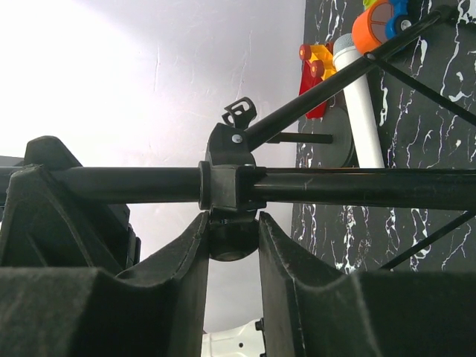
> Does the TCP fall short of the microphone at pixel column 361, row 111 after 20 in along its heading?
No
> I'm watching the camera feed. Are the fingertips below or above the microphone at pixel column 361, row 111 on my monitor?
Below
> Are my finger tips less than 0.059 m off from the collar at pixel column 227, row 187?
Yes
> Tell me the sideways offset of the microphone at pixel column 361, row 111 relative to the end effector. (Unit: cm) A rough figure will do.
18 cm to the right
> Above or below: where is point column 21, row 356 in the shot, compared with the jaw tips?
Below
